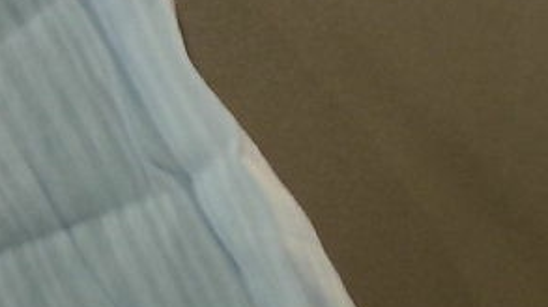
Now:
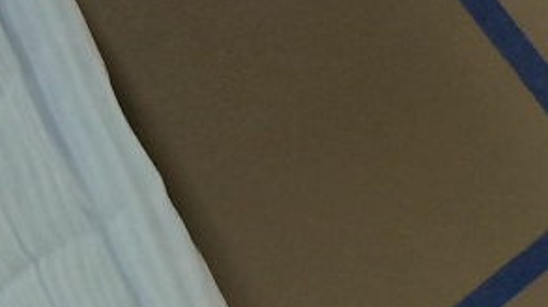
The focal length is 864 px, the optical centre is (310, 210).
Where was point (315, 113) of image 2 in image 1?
[402, 178]
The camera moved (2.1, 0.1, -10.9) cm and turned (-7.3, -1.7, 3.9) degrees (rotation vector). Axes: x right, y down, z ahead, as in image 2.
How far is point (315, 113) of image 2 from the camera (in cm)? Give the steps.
In image 1: (402, 178)
Lens distortion: small
Corrected for the turn = (402, 178) rotated by (7.3, 1.7, -3.9) degrees = (423, 59)
Parallax in x = 423 − 315 = 108 px
Pixels from centre = 423 − 310 = 113 px
Depth = (focal length × move right − pixels from centre × move ahead) / parallax = (864 × 2.1 − 113 × (-10.9)) / 108 = (1814.4 − (-1231.7)) / 108 = 3046.1 / 108 = 28.2 cm
